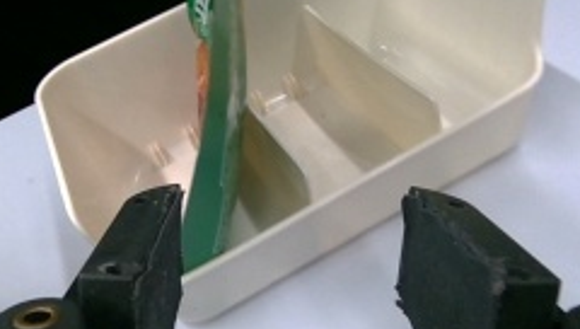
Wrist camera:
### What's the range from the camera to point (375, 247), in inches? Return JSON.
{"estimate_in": 10.6}

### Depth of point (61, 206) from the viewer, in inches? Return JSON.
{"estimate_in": 13.5}

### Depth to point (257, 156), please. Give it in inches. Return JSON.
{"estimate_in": 10.6}

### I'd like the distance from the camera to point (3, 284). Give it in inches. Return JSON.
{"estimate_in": 12.1}

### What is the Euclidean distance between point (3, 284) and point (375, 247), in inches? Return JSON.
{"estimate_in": 8.9}

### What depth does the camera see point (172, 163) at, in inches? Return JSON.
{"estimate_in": 13.2}

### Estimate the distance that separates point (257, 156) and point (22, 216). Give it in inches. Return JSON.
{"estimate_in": 7.4}

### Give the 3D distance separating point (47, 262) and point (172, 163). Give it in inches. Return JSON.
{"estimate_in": 3.9}

